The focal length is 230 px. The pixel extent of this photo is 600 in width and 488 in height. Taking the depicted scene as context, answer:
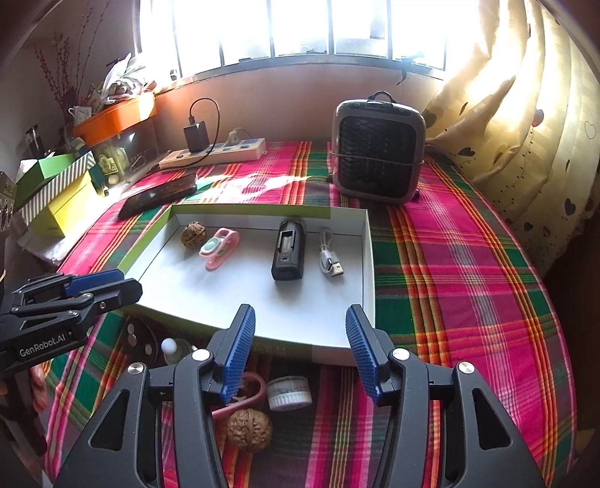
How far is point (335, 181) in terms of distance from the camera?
29.7 centimetres

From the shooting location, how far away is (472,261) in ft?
0.690

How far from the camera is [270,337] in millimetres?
131

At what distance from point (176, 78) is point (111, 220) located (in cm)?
46.2

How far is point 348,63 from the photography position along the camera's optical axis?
0.382 metres

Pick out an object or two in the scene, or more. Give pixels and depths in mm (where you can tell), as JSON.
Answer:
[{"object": "pink ring", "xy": [251, 390]}, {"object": "curtain", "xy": [525, 150]}, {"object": "white round lid", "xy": [289, 392], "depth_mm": 116}]

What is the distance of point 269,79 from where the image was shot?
1.443 feet

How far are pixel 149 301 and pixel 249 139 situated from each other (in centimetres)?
45.1

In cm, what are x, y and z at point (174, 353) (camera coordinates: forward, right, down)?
(14.4, -9.3, 7.7)

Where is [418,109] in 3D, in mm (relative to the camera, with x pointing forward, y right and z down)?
(411, 281, -334)

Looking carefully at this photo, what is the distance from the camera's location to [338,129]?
0.809ft

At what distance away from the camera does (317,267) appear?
0.710 feet

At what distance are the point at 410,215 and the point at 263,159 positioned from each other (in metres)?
0.300

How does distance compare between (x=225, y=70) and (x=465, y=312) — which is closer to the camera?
(x=465, y=312)

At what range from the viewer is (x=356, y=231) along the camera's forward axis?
9.45 inches

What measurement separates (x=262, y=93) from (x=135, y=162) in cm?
39.7

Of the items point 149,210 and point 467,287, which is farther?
point 149,210

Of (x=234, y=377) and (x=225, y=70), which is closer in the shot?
(x=234, y=377)
